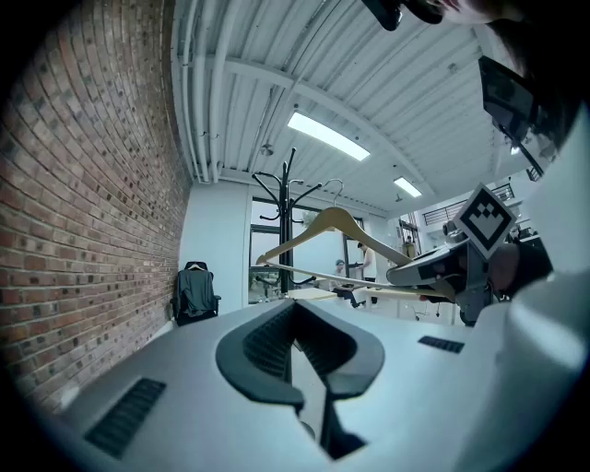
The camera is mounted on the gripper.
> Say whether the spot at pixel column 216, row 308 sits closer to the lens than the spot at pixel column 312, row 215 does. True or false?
true
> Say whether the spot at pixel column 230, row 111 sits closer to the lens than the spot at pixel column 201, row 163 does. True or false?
true
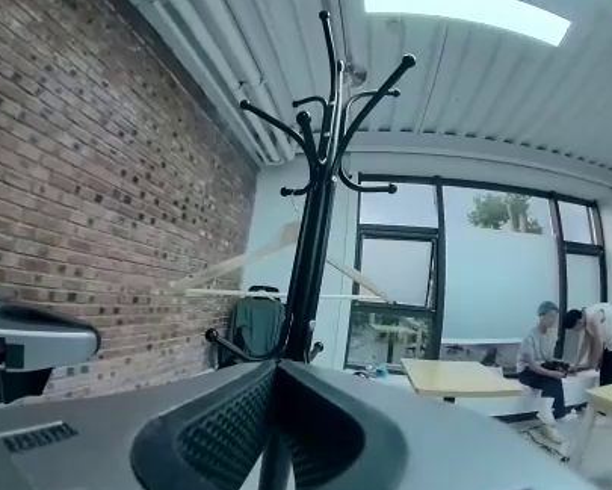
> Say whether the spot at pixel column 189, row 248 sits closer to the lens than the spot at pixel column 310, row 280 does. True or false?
false
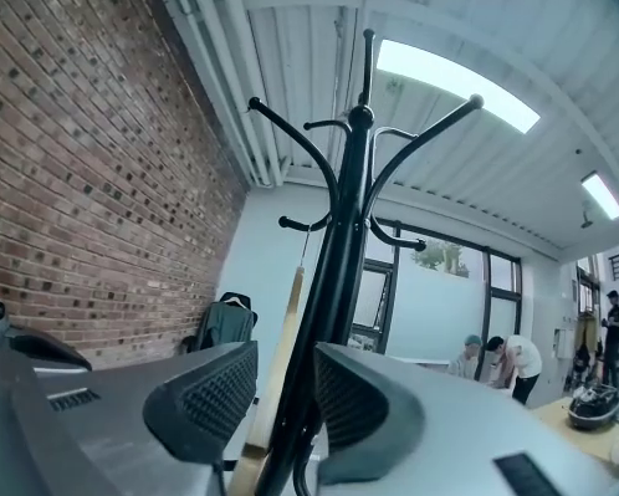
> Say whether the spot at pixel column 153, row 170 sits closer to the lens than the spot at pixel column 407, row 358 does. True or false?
true
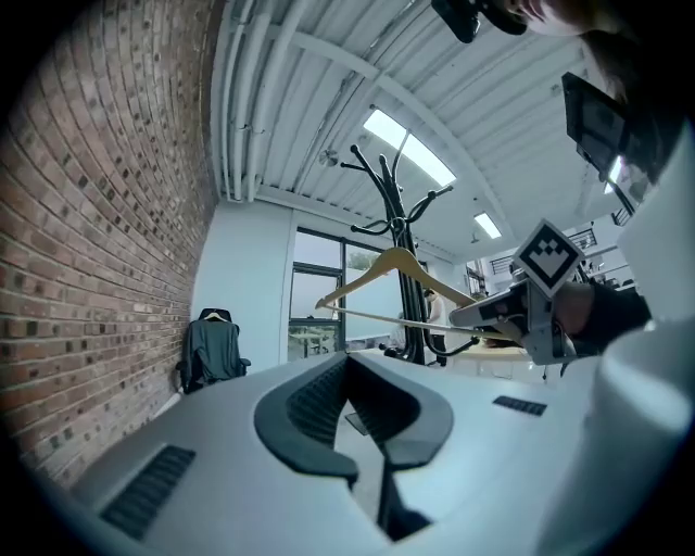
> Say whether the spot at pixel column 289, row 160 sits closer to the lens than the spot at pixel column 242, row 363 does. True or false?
false
